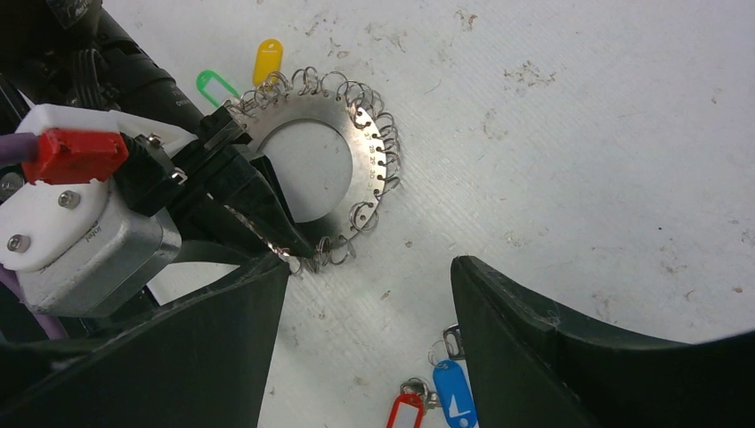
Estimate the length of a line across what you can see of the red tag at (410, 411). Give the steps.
Actual size ≈ 2.2 cm
Edge pixels: (392, 411), (423, 411)
Apparent size = 423 - 392 = 31 px
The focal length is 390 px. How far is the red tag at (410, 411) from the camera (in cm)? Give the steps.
Distance from the camera = focal length × actual size / apparent size = 390 × 2.2 / 31 = 27.7 cm
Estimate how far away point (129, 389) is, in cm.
5.7
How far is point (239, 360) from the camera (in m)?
0.101
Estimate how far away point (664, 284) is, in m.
0.261
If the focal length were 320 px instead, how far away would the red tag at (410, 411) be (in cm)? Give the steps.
Distance from the camera = focal length × actual size / apparent size = 320 × 2.2 / 31 = 22.7 cm
